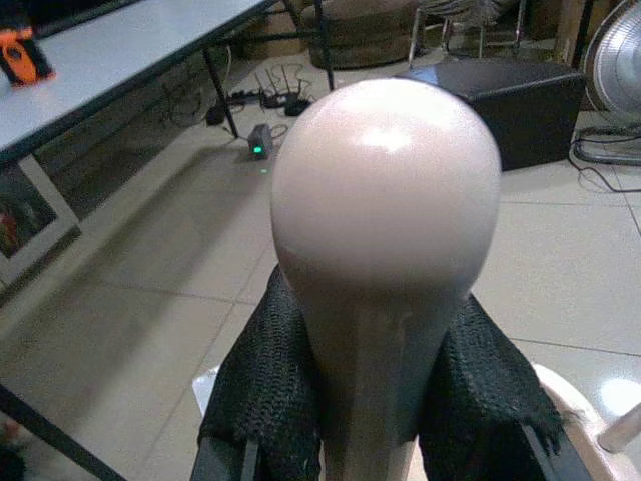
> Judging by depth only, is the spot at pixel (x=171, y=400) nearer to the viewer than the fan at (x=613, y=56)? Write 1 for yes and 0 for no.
1
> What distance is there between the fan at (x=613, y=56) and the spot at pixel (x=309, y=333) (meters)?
1.484 m
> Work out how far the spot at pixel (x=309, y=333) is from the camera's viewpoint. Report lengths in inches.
2.4 in
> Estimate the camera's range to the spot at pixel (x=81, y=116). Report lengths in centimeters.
60.8 cm
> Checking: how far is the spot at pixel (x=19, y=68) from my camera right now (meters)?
0.749 m
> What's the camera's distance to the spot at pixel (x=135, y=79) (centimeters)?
69.1 cm
